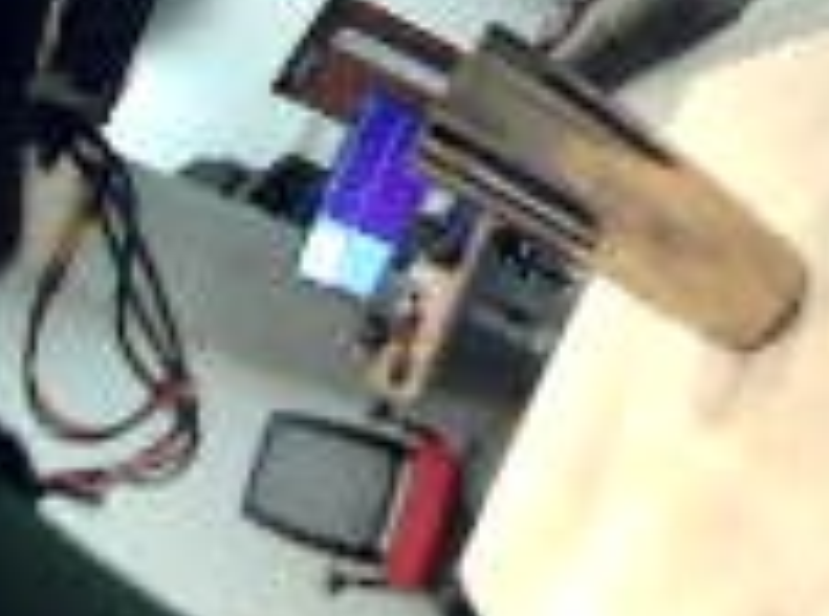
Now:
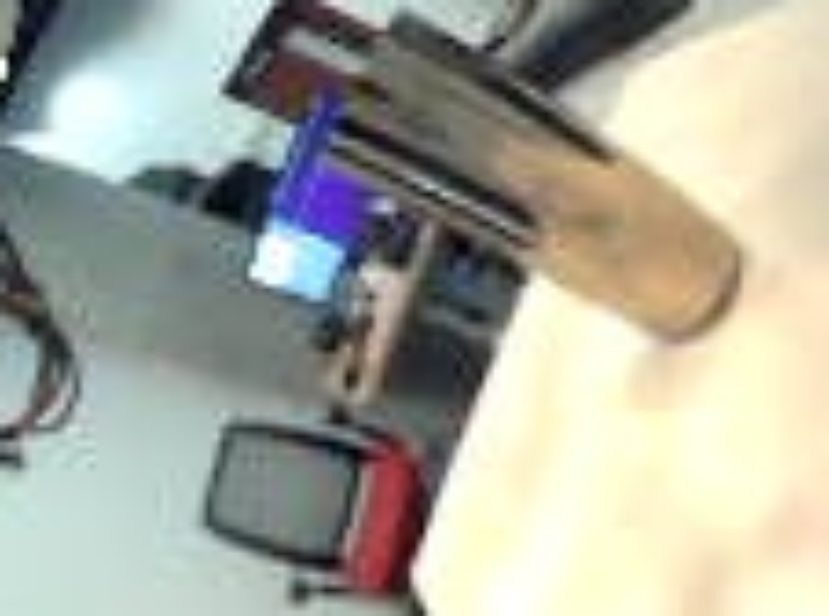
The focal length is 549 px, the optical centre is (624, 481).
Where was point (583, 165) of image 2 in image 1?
[649, 171]
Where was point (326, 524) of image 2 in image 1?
[365, 517]
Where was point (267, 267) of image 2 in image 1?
[314, 263]
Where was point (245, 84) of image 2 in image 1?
[295, 82]
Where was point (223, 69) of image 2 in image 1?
[274, 67]
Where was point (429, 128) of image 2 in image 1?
[500, 129]
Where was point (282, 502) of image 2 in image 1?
[322, 494]
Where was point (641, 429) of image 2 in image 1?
[699, 436]
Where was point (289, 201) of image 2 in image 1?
[339, 199]
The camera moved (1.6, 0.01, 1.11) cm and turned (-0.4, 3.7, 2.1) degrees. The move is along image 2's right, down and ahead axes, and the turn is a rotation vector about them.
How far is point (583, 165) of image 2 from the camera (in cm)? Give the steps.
Match in image 1: (649, 171)
Lens distortion: too large to triangulate
Depth by eye ≈ 29.2 cm
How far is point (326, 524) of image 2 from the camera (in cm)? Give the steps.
Match in image 1: (365, 517)
Lens distortion: too large to triangulate
Depth by eye ≈ 171.3 cm
